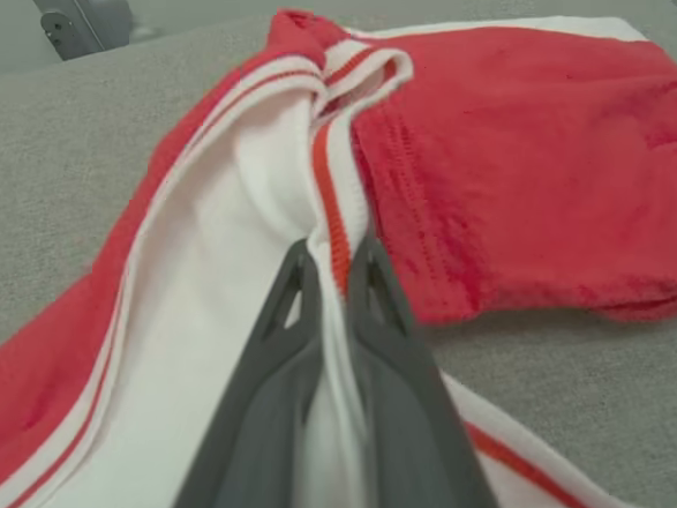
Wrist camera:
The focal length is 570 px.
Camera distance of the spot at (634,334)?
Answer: Looks like 21.4 centimeters.
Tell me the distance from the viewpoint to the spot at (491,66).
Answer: About 22.9 centimeters from the camera.
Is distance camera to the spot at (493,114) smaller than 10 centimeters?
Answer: no
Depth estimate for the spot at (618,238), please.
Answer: Somewhere near 19.7 centimeters.
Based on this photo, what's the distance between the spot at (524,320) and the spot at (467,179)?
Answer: ~5.9 centimeters
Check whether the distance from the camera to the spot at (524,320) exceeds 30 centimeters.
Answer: no
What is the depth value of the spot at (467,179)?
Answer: Its depth is about 20.1 centimeters.
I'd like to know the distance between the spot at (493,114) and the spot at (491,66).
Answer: That's roughly 3.1 centimeters.
